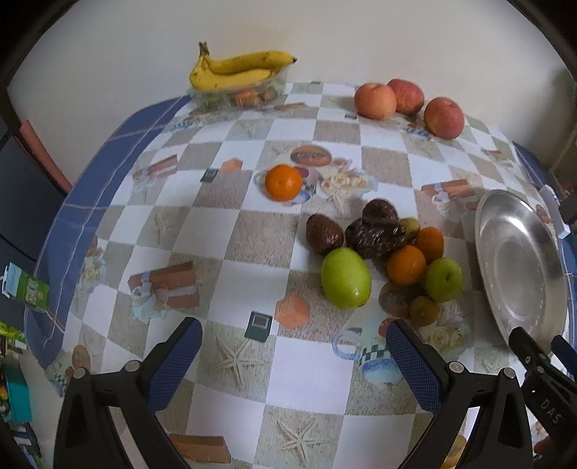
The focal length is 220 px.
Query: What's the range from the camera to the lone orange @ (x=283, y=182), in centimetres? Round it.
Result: about 21 centimetres
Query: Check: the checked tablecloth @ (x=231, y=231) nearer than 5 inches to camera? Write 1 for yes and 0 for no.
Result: 0
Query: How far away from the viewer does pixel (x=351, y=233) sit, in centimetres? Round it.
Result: about 18 centimetres
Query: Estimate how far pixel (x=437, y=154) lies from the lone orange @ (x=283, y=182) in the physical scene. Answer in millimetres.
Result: about 244 millimetres
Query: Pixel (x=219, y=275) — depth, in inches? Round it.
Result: about 8 inches
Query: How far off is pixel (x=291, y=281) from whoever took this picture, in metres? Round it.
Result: about 0.20 metres
